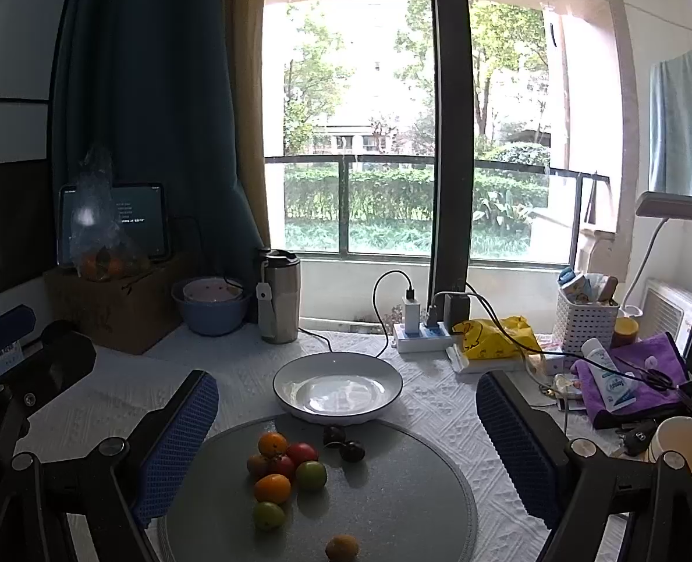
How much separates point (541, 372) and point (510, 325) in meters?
0.099

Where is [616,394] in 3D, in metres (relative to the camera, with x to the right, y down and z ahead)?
(0.366, 0.156, 0.366)

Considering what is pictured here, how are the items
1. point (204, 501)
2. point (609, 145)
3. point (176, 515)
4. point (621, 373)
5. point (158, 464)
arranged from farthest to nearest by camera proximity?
point (609, 145)
point (621, 373)
point (204, 501)
point (176, 515)
point (158, 464)

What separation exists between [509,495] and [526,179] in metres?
2.009

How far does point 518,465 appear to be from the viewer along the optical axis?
80 mm

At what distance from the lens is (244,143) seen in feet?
1.896

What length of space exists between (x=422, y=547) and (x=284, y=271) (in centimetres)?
47.1

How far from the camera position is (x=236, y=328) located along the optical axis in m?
0.695

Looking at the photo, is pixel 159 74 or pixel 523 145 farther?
pixel 523 145

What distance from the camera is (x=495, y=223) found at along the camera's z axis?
78.85 inches

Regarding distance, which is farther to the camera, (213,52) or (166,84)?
(166,84)

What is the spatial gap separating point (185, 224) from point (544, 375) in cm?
76.8

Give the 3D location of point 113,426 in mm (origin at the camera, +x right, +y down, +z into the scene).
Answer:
(-309, 196, 376)

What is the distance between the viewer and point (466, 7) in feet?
1.730

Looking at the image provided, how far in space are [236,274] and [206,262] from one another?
0.430 feet

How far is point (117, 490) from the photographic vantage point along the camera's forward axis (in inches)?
2.20

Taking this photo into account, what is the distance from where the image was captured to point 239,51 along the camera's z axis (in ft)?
1.668

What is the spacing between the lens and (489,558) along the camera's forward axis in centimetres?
22.6

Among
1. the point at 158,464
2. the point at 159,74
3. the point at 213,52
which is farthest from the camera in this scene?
the point at 159,74

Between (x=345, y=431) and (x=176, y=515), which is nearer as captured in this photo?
(x=176, y=515)

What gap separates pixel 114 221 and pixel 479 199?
6.289ft

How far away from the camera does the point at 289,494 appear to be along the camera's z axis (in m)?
0.303

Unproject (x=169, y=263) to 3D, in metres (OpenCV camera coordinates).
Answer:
(-0.346, -0.032, 0.644)
